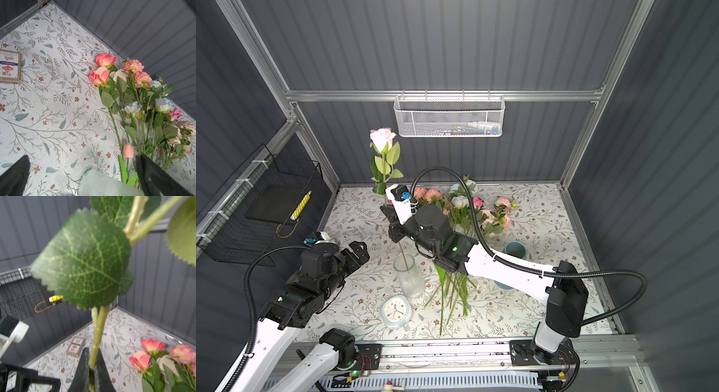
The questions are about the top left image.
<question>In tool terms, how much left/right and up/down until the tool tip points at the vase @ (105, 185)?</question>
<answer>4.7 cm to the right / 17.0 cm down</answer>
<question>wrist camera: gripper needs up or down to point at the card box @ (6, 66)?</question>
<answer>up</answer>
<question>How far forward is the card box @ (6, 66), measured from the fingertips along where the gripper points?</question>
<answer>23.7 cm</answer>
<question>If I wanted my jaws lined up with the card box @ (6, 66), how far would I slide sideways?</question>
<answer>20.0 cm to the left</answer>
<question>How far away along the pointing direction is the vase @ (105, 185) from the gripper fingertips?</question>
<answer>6.9 cm</answer>
